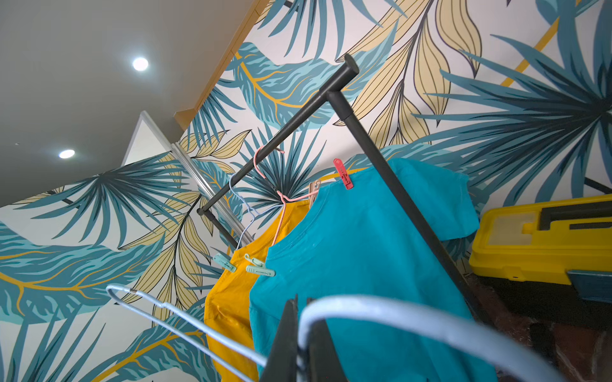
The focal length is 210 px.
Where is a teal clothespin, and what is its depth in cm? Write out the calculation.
Position in the image: (220, 259)
Edge pixels: (215, 255), (235, 270)
Apparent size = √((235 − 215)² + (270 − 255)²) = 25 px
Physical size ≈ 5.5 cm
Distance from the camera = focal length × physical size / apparent size = 210 × 5.5 / 25 = 46.2 cm
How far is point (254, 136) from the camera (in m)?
0.803
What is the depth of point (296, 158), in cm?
76.7
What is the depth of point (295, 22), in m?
0.599
